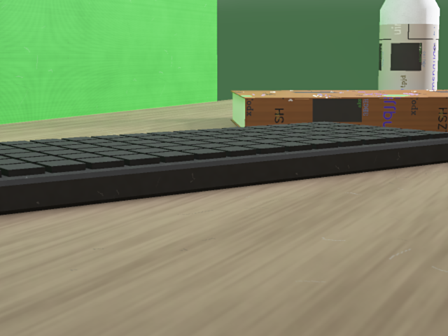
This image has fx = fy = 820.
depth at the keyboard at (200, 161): 0.39 m
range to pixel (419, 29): 0.85 m
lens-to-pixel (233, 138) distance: 0.47 m
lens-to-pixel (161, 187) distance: 0.37 m
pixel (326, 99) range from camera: 0.68 m
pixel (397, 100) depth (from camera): 0.68 m
